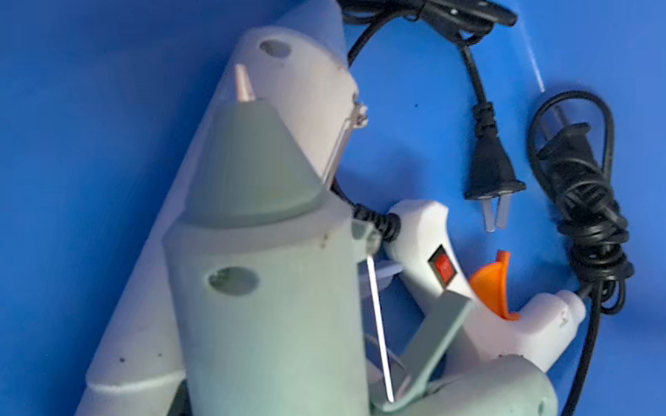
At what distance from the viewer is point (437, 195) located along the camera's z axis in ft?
0.859

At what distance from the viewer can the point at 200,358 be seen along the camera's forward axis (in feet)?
0.398

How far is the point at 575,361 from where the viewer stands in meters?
0.315

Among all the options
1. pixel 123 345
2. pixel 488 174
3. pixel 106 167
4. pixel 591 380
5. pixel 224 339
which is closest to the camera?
pixel 224 339

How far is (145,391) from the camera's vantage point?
0.508ft

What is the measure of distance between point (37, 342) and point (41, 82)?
0.069 metres

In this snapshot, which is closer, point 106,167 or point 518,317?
point 106,167

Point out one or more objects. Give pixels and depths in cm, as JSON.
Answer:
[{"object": "large mint glue gun", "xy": [283, 401], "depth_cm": 12.4}, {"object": "small orange-trigger glue gun", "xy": [432, 260], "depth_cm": 22.9}, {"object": "large white glue gun", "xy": [133, 349], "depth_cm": 15.7}]

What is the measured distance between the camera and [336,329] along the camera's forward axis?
0.421 ft

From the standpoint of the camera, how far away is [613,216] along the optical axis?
0.909ft

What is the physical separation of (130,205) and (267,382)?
3.58 inches

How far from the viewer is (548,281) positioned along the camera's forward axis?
30.7 cm

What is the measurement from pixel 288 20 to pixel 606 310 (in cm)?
23.9

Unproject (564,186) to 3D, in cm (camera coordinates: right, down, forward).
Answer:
(12.0, -1.1, 27.8)

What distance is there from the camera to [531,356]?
0.262 m

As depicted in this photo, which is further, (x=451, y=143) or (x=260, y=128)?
(x=451, y=143)

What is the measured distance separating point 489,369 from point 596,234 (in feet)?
0.384

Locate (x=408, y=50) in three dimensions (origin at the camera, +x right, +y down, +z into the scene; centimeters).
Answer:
(3.5, -6.7, 25.2)
